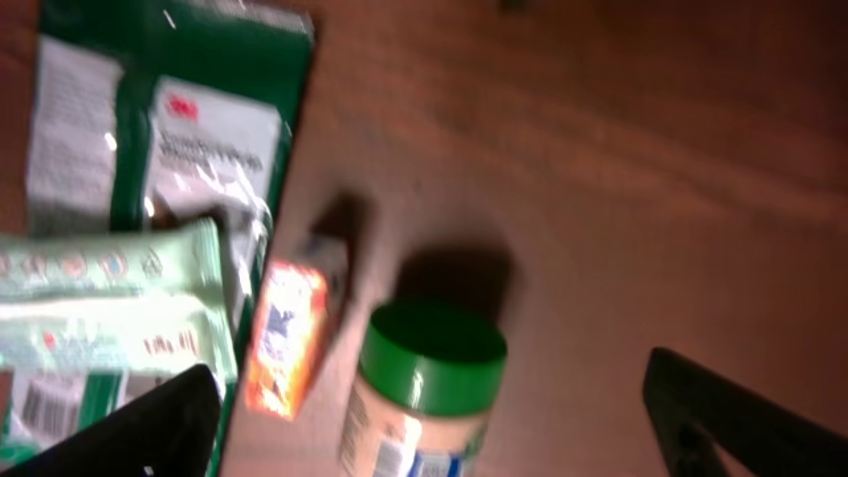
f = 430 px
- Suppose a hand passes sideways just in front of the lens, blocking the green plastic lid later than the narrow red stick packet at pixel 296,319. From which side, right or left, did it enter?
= left
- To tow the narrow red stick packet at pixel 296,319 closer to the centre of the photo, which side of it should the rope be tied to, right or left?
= right
